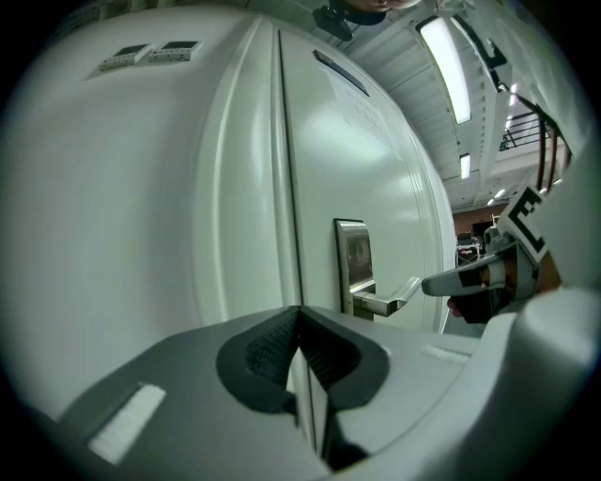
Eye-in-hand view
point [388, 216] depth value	28.9 cm
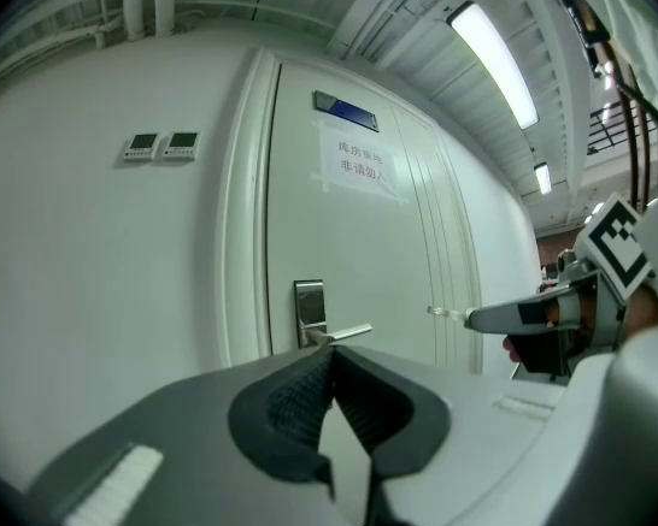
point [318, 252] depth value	43.7 cm
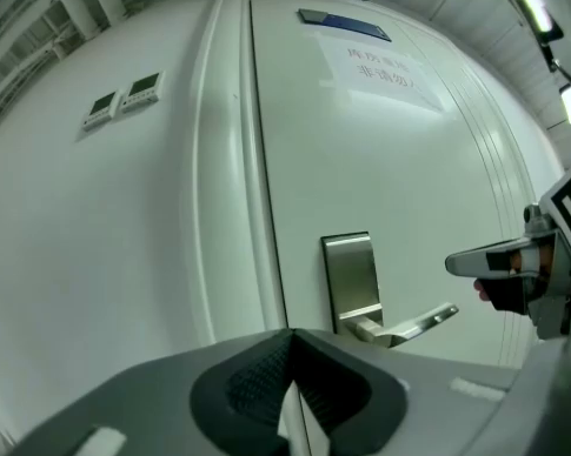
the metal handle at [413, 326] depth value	15.3 cm
